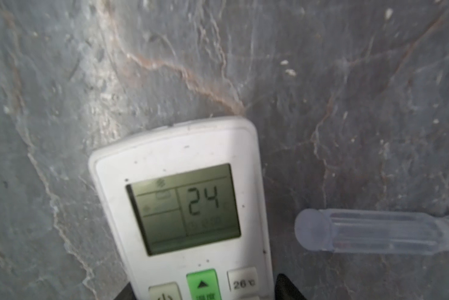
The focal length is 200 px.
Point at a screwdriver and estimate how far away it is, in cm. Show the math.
Location: (379, 232)
Endpoints: (398, 254), (400, 211)
Apparent size = sqrt((400 - 398)**2 + (254 - 211)**2) = 43 px
Actual size ~ 1.9 cm
Distance from the camera = focal length * actual size / apparent size = 200 * 1.9 / 43 = 8.8 cm
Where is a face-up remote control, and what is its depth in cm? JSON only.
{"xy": [185, 220], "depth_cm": 6.9}
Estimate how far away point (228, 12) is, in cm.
6.8
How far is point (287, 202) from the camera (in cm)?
8.9
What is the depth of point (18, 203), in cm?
8.3
